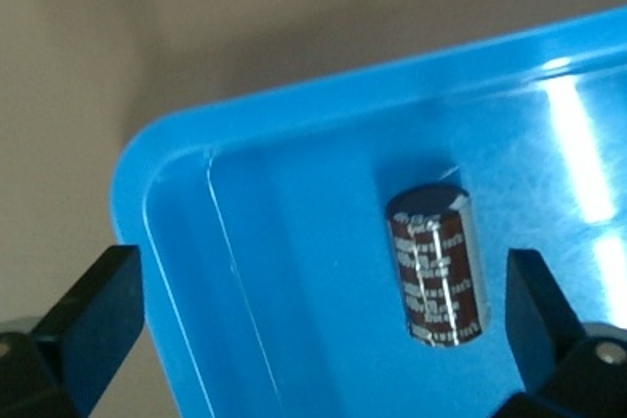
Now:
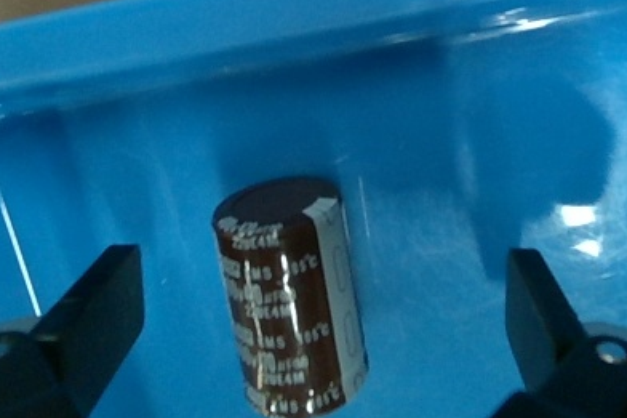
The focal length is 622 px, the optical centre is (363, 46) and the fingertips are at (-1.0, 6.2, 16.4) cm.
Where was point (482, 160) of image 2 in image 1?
[558, 168]
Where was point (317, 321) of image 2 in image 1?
[463, 278]
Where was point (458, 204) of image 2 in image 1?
[544, 198]
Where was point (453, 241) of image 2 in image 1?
[541, 223]
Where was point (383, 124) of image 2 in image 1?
[490, 147]
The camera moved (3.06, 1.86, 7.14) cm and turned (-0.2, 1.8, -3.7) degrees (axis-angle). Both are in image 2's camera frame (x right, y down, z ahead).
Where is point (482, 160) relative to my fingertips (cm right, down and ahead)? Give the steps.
Same point in image 1: (558, 168)
Lens distortion: small
With the camera's turn undone = (558, 168) rotated by (0.2, -1.8, 3.7) degrees = (529, 176)
Parallax in x = 529 - 482 = 47 px
Pixels from centre = 529 - 363 = 166 px
Depth = (focal length * move right - pixels from centre * move ahead) / parallax = (622 * 3.06 - 166 * 7.14) / 47 = (1903.32 - 1185.24) / 47 = 718.08 / 47 = 15.3 cm
Right of the camera = (x - centre x) * depth / focal length = (482 - 363) * 15.3 / 622 = 2.9 cm
Down from the camera = (y - centre y) * depth / focal length = (160 - 46) * 15.3 / 622 = 2.8 cm
Offset = (right, down, depth) - fingertips = (2.9, 2.8, 15.3) - (-1.0, 6.2, 16.4) = (3.9, -3.4, -1.1) cm
Between the fingers? no
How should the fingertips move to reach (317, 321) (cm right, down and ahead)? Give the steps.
Same point in image 1: (463, 278)
Lens distortion: small
With the camera's turn undone = (463, 278) rotated by (0.2, -1.8, 3.7) degrees = (428, 280)
Parallax in x = 428 - 317 = 111 px
Pixels from centre = 428 - 363 = 65 px
Depth = (focal length * move right - pixels from centre * move ahead) / parallax = (622 * 3.06 - 65 * 7.14) / 111 = (1903.32 - 464.1) / 111 = 1439.22 / 111 = 13.0 cm
Right of the camera = (x - centre x) * depth / focal length = (317 - 363) * 13.0 / 622 = -1.0 cm
Down from the camera = (y - centre y) * depth / focal length = (321 - 46) * 13.0 / 622 = 5.7 cm
Offset = (right, down, depth) - fingertips = (-1.0, 5.7, 13.0) - (-1.0, 6.2, 16.4) = (0.0, -0.5, -3.4) cm
Between the fingers? maybe
